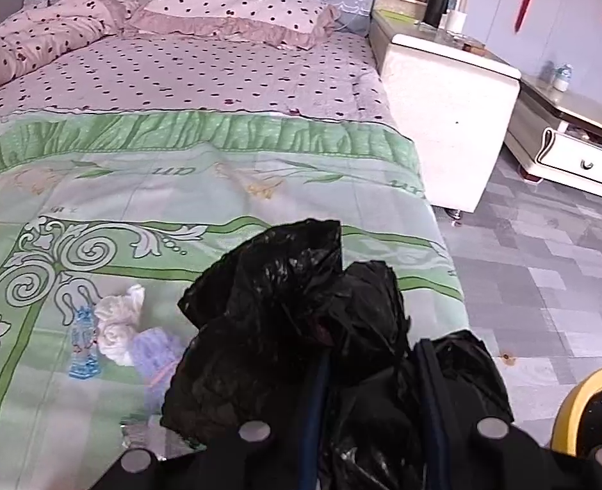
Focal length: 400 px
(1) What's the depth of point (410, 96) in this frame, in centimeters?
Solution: roughly 111.9 centimeters
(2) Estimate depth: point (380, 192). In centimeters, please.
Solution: roughly 55.6 centimeters
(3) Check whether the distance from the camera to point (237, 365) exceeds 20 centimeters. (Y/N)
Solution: N
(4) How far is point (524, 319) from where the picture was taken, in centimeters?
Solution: roughly 103.6 centimeters
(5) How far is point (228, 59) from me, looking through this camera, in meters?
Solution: roughly 1.168 meters
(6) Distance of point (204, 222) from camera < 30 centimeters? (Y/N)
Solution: N
